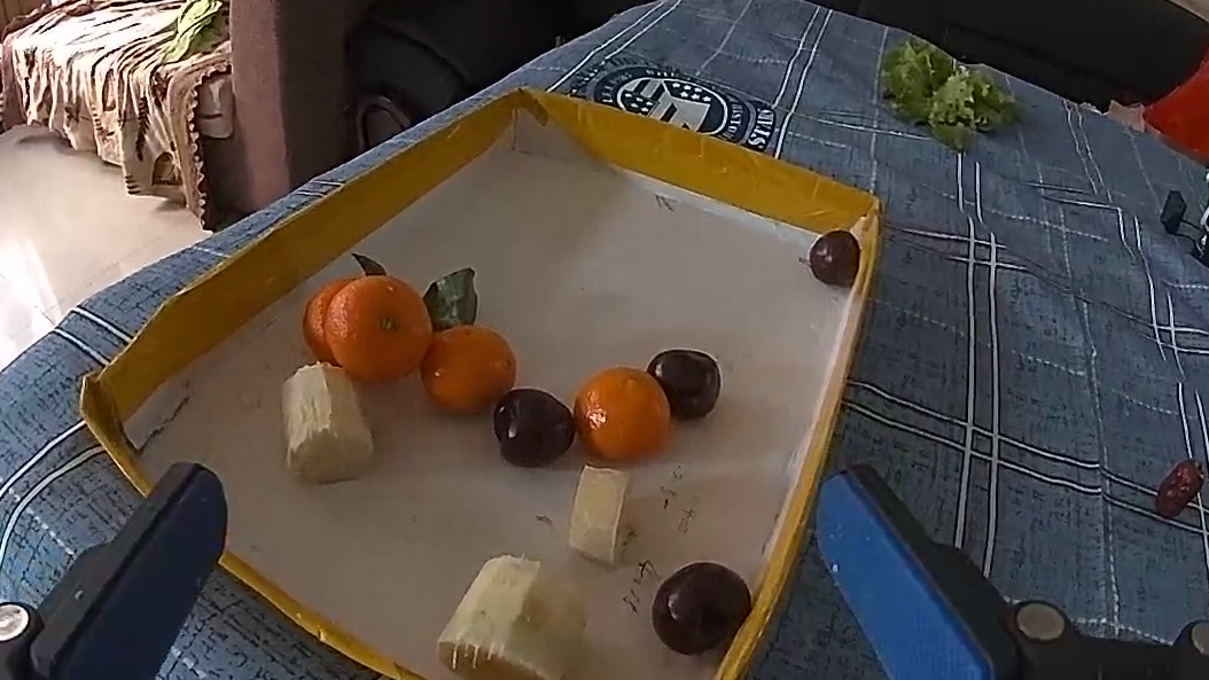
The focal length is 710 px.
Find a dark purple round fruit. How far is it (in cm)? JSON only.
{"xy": [536, 424], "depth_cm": 23.4}
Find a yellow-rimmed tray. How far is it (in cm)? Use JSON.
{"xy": [613, 239], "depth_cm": 35.9}
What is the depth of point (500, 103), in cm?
40.8
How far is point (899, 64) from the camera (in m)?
0.572
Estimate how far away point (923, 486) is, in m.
0.237
